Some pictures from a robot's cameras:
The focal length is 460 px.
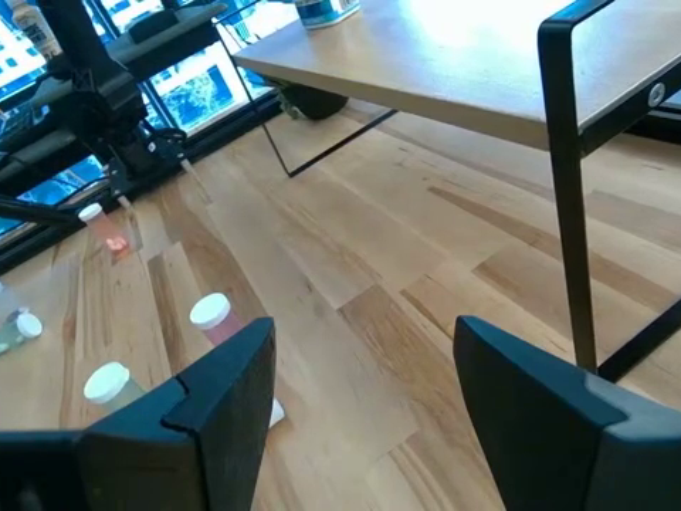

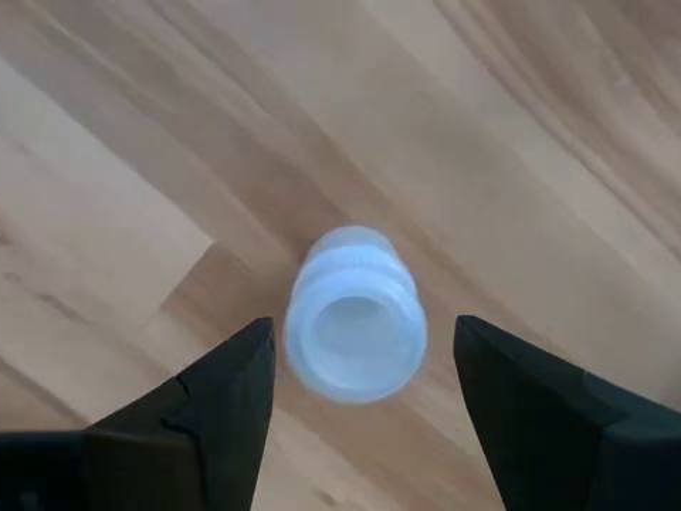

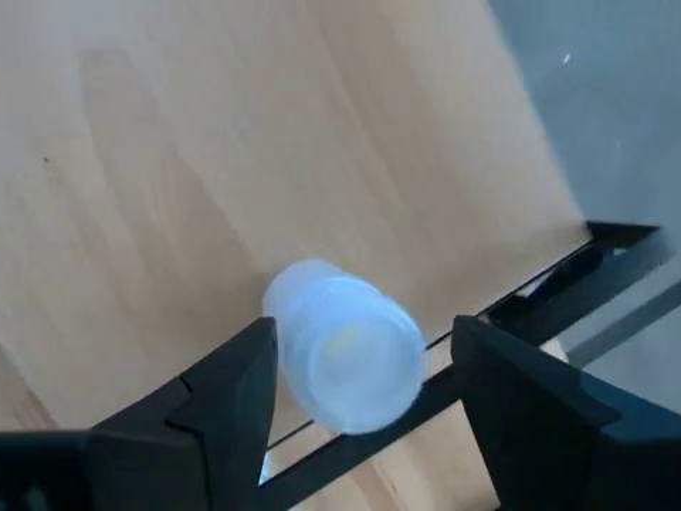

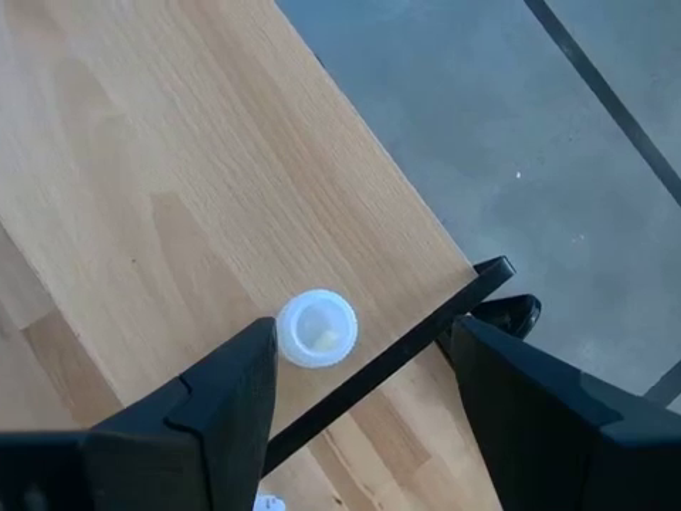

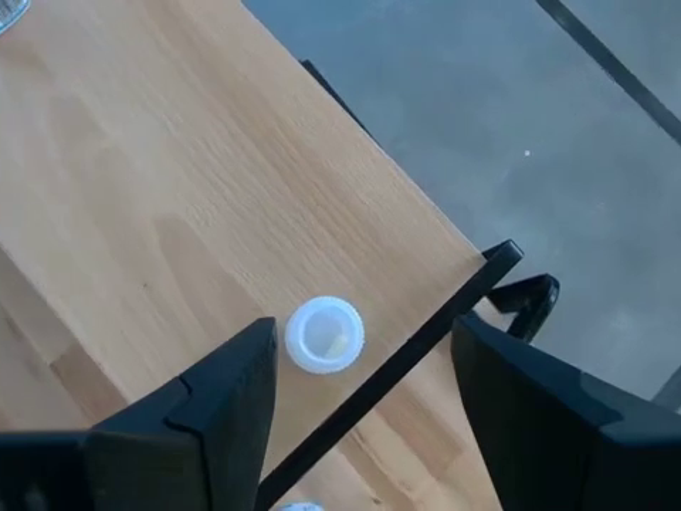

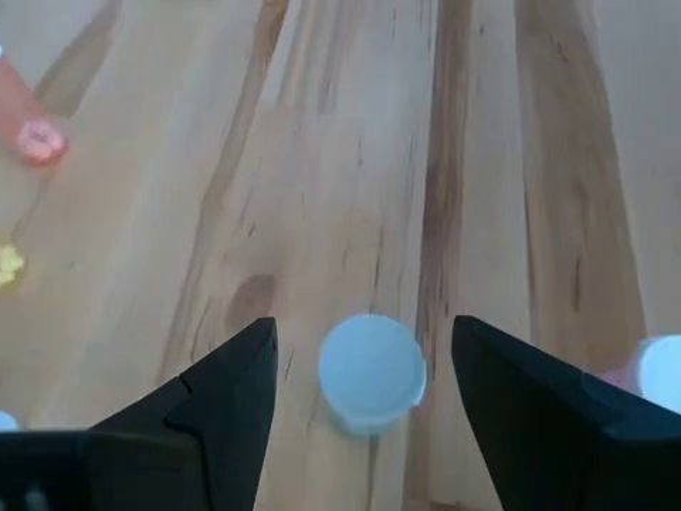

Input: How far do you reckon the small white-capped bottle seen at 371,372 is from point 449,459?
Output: 70 mm
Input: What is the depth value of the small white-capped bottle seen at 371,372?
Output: 114 mm
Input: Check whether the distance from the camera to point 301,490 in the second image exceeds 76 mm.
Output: yes
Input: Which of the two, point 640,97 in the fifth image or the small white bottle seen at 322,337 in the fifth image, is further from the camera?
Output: point 640,97 in the fifth image
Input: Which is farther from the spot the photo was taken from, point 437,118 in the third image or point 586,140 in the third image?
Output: point 586,140 in the third image
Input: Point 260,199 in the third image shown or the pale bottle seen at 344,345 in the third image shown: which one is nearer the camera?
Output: the pale bottle seen at 344,345 in the third image shown
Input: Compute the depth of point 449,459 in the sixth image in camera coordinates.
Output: 160 mm
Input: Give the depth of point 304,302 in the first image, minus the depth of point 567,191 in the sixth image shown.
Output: 154 mm
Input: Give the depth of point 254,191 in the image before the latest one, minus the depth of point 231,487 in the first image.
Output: 190 mm
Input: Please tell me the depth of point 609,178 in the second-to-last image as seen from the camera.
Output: 1480 mm
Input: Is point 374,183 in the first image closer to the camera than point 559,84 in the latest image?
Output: no
